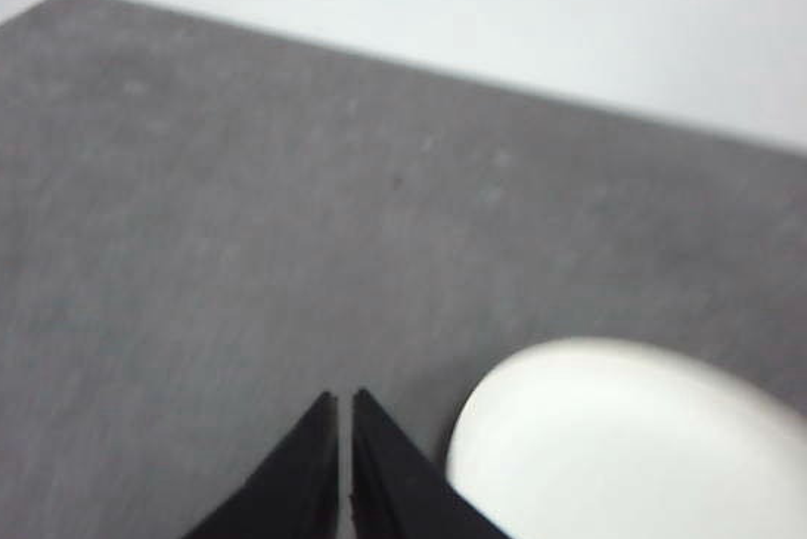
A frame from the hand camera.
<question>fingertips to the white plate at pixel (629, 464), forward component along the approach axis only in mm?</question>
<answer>150 mm</answer>
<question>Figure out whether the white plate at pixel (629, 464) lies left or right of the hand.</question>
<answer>Right</answer>
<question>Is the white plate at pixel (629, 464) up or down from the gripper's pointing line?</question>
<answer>Down</answer>
